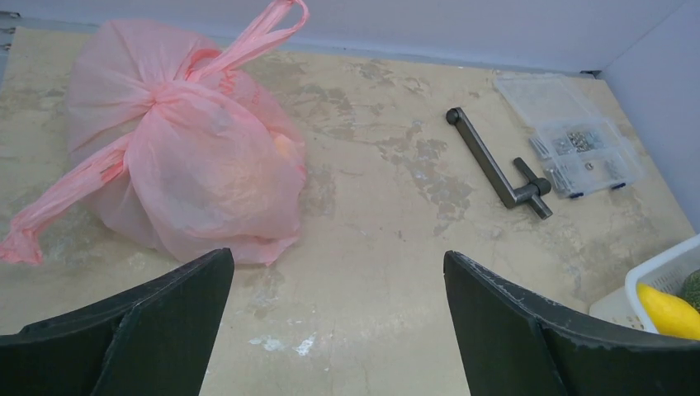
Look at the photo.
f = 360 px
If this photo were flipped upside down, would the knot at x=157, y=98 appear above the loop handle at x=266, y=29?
yes

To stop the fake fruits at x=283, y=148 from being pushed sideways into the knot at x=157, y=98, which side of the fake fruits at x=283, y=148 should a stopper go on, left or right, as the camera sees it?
left

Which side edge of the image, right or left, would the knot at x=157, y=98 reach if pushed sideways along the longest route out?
right

